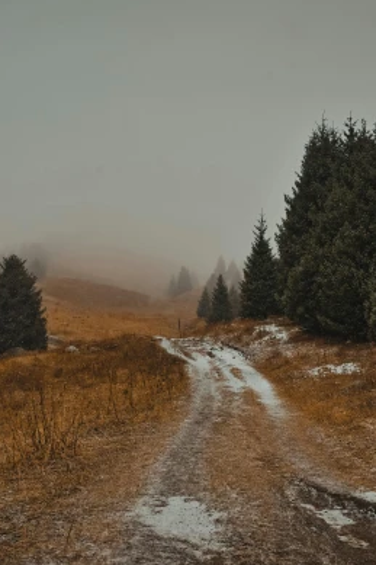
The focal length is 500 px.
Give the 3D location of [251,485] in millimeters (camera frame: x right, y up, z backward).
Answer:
(1084, -3415, -8908)

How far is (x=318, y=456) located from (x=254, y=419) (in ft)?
13.0

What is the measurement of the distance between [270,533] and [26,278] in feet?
126

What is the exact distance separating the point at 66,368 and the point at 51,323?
55.2 m

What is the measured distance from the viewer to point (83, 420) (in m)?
14.0

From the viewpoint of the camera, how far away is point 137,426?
46.0 ft

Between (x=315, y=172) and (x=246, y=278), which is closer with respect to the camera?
(x=315, y=172)

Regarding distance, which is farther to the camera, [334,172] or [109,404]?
[334,172]

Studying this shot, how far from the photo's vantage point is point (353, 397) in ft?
52.6

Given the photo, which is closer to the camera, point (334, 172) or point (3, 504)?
point (3, 504)

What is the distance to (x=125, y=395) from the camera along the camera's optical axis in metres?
17.6

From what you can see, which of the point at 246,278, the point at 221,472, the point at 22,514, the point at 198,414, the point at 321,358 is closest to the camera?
the point at 22,514

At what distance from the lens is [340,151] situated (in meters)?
38.4

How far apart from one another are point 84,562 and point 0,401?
12.4 metres

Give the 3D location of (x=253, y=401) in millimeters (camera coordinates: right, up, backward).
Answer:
(2260, -4049, -17867)

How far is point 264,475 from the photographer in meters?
9.56

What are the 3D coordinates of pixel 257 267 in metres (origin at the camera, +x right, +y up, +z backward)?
(6.43, 1.50, -46.47)

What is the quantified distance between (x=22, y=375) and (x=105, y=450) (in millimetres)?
12247

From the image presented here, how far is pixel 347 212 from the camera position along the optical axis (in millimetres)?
27433

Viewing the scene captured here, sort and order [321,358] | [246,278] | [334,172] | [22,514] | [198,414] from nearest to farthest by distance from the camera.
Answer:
[22,514] → [198,414] → [321,358] → [334,172] → [246,278]

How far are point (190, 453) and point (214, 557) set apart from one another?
486 cm

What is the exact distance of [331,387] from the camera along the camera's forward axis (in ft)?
60.3

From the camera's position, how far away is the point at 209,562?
6043 millimetres
